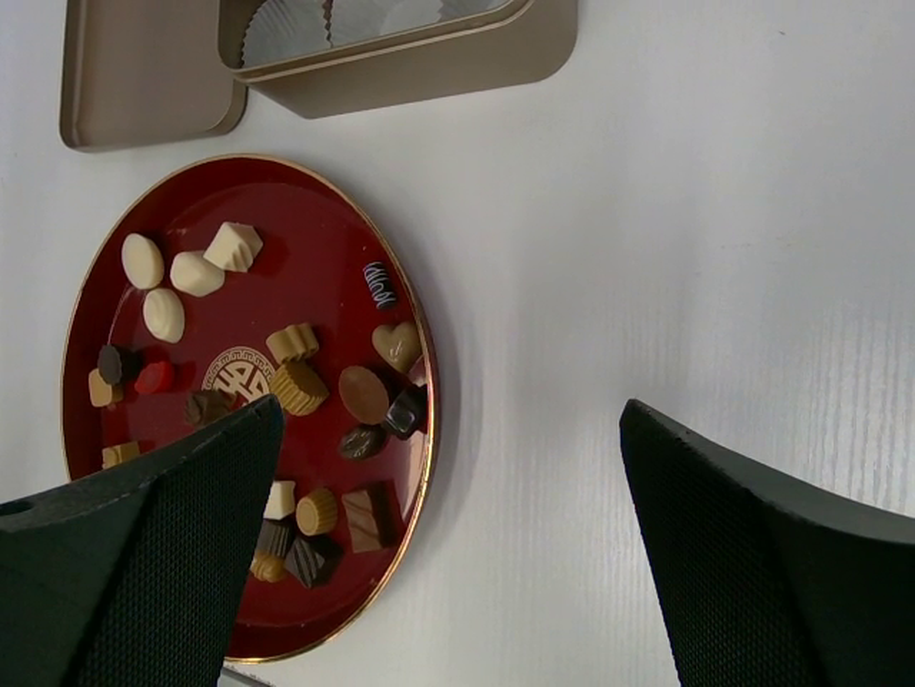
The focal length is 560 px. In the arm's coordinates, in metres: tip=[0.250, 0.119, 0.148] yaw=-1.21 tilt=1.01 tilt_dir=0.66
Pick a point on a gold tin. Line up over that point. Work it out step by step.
Gold tin: at (516, 43)
Where the gripper would land: (576, 398)
Gap right in the image ≈ -0.015 m
Gap up in the image ≈ 0.162 m
Image right, in the arm's axes = (cos(yaw), sin(yaw)) = (cos(-1.21), sin(-1.21)) = (0.353, -0.936)
Image up, in the arm's axes = (-sin(yaw), cos(yaw)) = (0.936, 0.353)
Move = gap right · image right + gap up · image up = -0.015 · (0.353, -0.936) + 0.162 · (0.936, 0.353) = (0.146, 0.071) m
New position = tip + move = (0.250, 0.119) + (0.146, 0.071) = (0.396, 0.190) m
Length of the move = √(0.146² + 0.071²) = 0.162 m
Lined up to begin with (within 0.02 m)? 0.162 ≥ 0.02, so no
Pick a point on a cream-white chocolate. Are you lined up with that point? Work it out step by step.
Cream-white chocolate: at (195, 275)
Where the gripper would land: (576, 398)
Gap right in the image ≈ -0.239 m
Gap up in the image ≈ 0.075 m
Image right, in the arm's axes = (cos(yaw), sin(yaw)) = (cos(-1.21), sin(-1.21)) = (0.353, -0.936)
Image up, in the arm's axes = (-sin(yaw), cos(yaw)) = (0.936, 0.353)
Move = gap right · image right + gap up · image up = -0.239 · (0.353, -0.936) + 0.075 · (0.936, 0.353) = (-0.014, 0.250) m
New position = tip + move = (0.250, 0.119) + (-0.014, 0.250) = (0.236, 0.369) m
Length of the move = √((-0.014)² + 0.250²) = 0.250 m
Lined up (within 0.02 m)? 0.250 ≥ 0.02, so no
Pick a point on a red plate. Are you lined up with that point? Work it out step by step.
Red plate: at (306, 278)
Where the gripper would land: (576, 398)
Gap right in the image ≈ -0.161 m
Gap up in the image ≈ 0.070 m
Image right, in the arm's axes = (cos(yaw), sin(yaw)) = (cos(-1.21), sin(-1.21)) = (0.353, -0.936)
Image up, in the arm's axes = (-sin(yaw), cos(yaw)) = (0.936, 0.353)
Move = gap right · image right + gap up · image up = -0.161 · (0.353, -0.936) + 0.070 · (0.936, 0.353) = (0.009, 0.175) m
New position = tip + move = (0.250, 0.119) + (0.009, 0.175) = (0.259, 0.294) m
Length of the move = √(0.009² + 0.175²) = 0.175 m
Lined up (within 0.02 m)? 0.175 ≥ 0.02, so no
